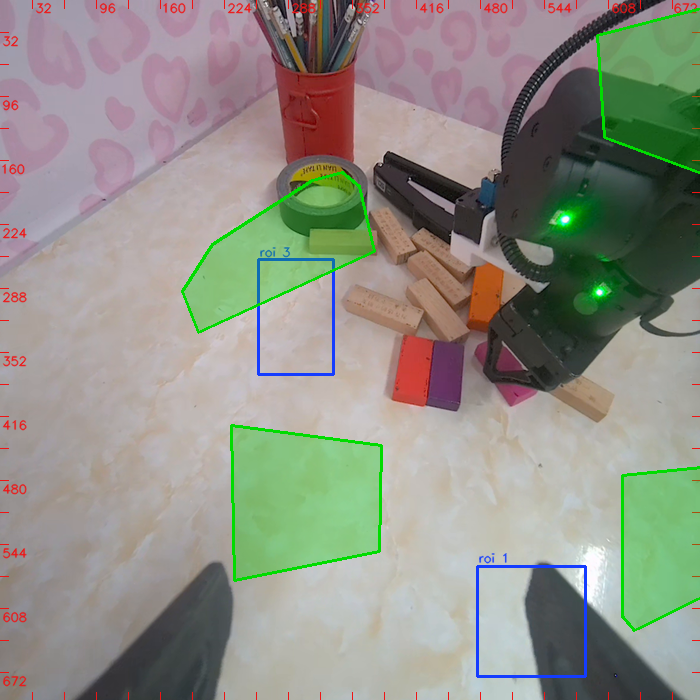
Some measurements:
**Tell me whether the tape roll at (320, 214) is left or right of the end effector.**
Left

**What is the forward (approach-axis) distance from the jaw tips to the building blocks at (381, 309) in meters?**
0.310 m

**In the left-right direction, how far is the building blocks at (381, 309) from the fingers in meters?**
Right 0.003 m

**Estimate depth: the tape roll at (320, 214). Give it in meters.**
0.434 m

